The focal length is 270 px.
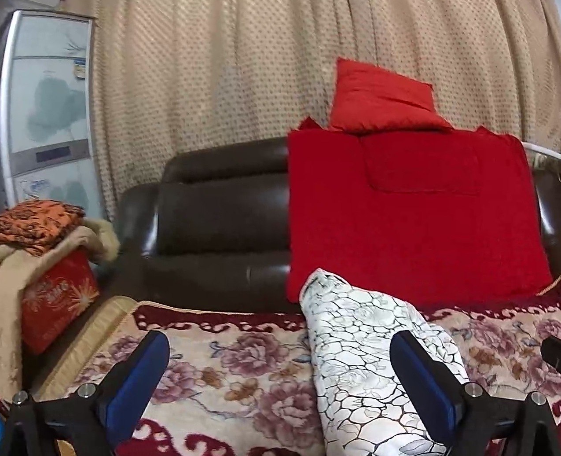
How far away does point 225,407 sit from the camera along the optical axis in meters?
0.37

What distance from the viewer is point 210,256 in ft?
2.60

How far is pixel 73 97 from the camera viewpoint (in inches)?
32.50

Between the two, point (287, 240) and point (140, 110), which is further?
point (140, 110)

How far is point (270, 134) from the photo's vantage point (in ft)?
3.28

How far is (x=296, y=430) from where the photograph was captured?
1.032 feet

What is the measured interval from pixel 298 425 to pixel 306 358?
0.16 meters

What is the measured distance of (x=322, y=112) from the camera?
0.96 m

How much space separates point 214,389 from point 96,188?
1.06m

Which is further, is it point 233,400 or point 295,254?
point 295,254

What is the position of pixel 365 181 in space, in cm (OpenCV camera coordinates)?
(24.9, -14.1, 76.4)

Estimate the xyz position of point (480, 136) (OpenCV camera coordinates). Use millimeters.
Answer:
(697, -342, 720)

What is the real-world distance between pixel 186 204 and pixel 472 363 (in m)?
0.89

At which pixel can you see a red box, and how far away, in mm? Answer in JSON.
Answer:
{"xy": [58, 300], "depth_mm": 491}

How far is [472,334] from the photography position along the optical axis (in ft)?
1.37

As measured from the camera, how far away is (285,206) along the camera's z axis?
772 millimetres

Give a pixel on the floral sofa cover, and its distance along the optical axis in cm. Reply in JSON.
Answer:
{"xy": [234, 362], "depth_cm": 48.5}

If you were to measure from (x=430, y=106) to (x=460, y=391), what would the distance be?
1111 millimetres

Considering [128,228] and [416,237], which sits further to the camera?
[128,228]
